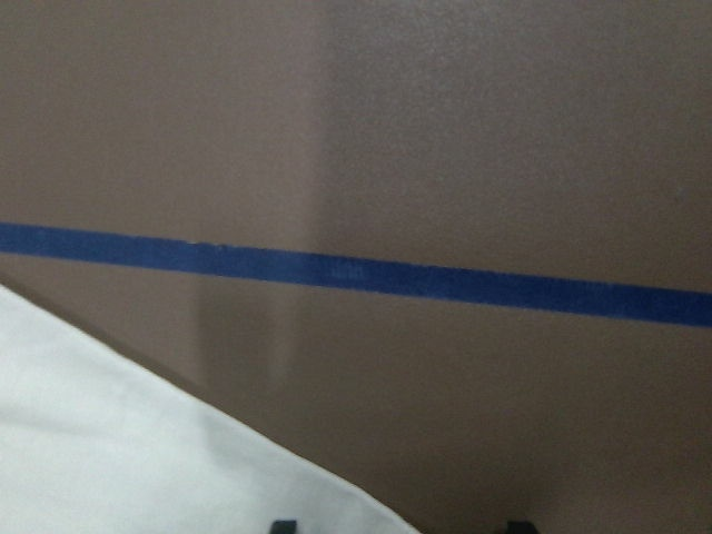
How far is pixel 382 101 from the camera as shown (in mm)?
154

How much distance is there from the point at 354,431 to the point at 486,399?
42mm

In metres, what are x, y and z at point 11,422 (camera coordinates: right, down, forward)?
(-0.115, 0.052, 0.170)

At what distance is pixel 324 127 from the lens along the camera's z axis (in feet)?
0.51

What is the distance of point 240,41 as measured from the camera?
0.16 m

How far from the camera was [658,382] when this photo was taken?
15.1cm

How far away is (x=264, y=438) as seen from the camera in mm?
162

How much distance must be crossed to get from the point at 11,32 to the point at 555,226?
0.18 m

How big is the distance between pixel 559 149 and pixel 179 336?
0.13 m

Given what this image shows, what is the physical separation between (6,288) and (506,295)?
0.525 ft

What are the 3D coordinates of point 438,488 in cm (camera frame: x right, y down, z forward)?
(2.5, 7.0, 16.0)

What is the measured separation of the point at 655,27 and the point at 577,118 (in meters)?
0.03

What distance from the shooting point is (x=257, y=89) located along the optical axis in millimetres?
157

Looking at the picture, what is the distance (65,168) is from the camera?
165 millimetres

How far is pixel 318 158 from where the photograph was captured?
0.515 ft

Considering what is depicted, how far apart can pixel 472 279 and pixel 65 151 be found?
0.14 metres

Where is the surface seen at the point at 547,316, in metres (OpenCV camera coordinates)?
(0.057, 0.015, 0.153)

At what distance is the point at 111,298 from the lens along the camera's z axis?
0.551 feet
